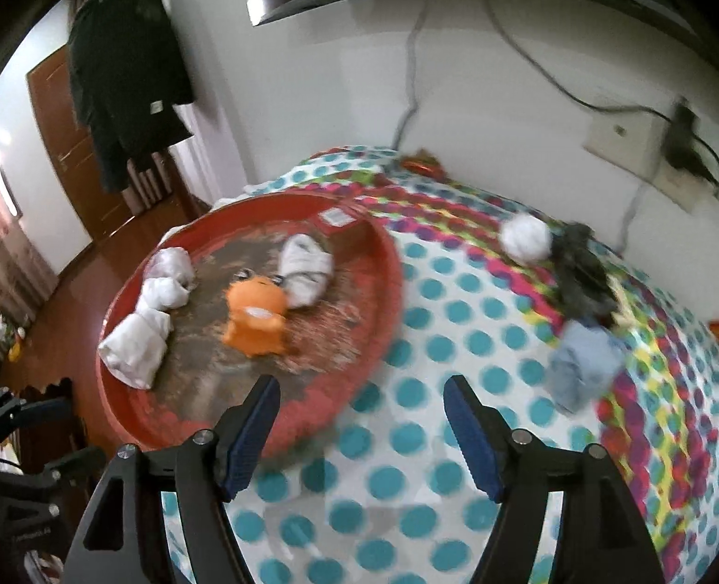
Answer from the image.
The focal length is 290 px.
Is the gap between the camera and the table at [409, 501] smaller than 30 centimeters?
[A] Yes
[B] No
A
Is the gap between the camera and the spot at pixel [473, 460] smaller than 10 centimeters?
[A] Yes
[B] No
A
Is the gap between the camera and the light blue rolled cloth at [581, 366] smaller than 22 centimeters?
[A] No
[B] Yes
B
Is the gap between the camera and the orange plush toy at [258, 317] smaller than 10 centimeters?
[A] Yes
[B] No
B
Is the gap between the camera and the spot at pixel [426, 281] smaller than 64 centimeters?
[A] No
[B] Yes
B
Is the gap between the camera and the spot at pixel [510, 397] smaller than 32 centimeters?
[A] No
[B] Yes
B
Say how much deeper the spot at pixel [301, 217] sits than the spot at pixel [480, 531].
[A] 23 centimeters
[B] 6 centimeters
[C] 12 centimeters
A
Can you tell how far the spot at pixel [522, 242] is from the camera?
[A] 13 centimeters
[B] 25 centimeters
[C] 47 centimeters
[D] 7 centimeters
B
